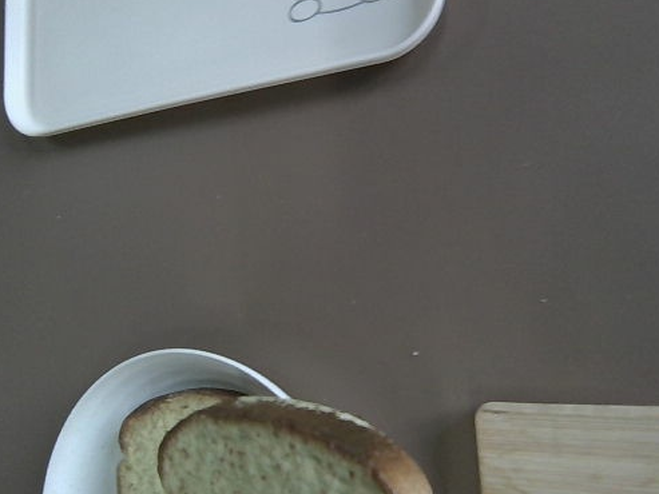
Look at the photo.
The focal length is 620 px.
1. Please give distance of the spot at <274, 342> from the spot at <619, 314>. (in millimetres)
About 169 millimeters.
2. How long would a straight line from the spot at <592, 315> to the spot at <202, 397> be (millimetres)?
About 195 millimeters.
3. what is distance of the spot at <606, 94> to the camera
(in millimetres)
About 267 millimeters.
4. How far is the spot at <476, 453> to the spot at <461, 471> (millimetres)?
About 11 millimeters.
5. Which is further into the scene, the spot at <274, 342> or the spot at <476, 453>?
The spot at <274, 342>.
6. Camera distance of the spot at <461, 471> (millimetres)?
About 281 millimeters.
